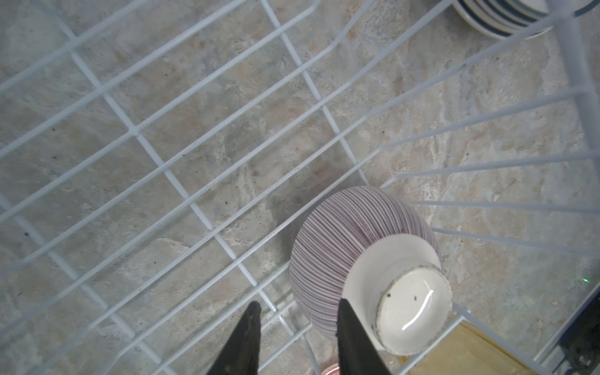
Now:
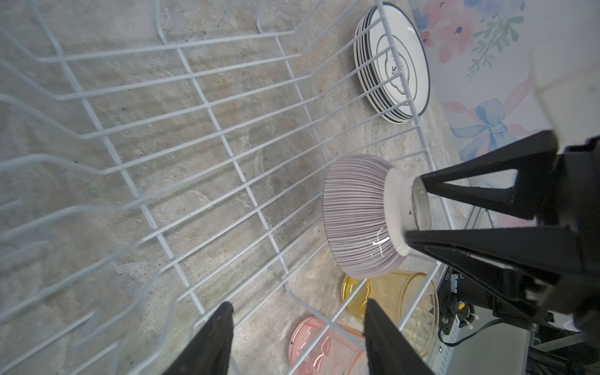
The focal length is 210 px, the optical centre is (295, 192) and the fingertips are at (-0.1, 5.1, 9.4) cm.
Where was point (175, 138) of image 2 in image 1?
[124, 177]
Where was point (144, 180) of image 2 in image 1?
[101, 238]
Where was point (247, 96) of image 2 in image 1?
[213, 81]
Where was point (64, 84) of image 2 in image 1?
out of view
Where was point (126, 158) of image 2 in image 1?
[75, 216]
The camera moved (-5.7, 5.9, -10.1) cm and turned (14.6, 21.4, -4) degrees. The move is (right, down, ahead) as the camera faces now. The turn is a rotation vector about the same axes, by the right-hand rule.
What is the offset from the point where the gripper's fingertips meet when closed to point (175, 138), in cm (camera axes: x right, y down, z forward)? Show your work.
In image 1: (124, 177)
Lens distortion: small
Corrected for the turn = (124, 177) rotated by (-14.6, -21.4, 4) degrees = (-79, 216)
Parallax in x = -79 - 175 = -254 px
Pixels from centre = -79 - 295 = -374 px
Depth = (focal length * move right - pixels from centre * move ahead) / parallax = (210 * (-5.7) - (-374) * (-10.1)) / (-254) = (-1197 - 3777.4) / (-254) = -4974.4 / (-254) = 19.6 cm
Right of the camera: about -11.2 cm
Down from the camera: about -4.8 cm
Offset = (right, down, depth) - fingertips = (-11.2, -4.8, 19.6) - (-0.1, 5.1, 9.4) = (-11.1, -9.9, 10.2) cm
Is that point where the fingertips would close? no
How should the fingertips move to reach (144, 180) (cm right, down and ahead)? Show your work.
In image 1: (101, 238)
Lens distortion: small
Corrected for the turn = (101, 238) rotated by (-14.6, -21.4, 4) degrees = (-205, 330)
Parallax in x = -205 - 144 = -349 px
Pixels from centre = -205 - 295 = -500 px
Depth = (focal length * move right - pixels from centre * move ahead) / parallax = (210 * (-5.7) - (-500) * (-10.1)) / (-349) = (-1197 - 5050) / (-349) = -6247 / (-349) = 17.9 cm
Right of the camera = (x - centre x) * depth / focal length = (144 - 295) * 17.9 / 210 = -12.9 cm
Down from the camera = (y - centre y) * depth / focal length = (180 - 192) * 17.9 / 210 = -1.0 cm
Offset = (right, down, depth) - fingertips = (-12.9, -1.0, 17.9) - (-0.1, 5.1, 9.4) = (-12.8, -6.1, 8.5) cm
Is that point where the fingertips would close? no
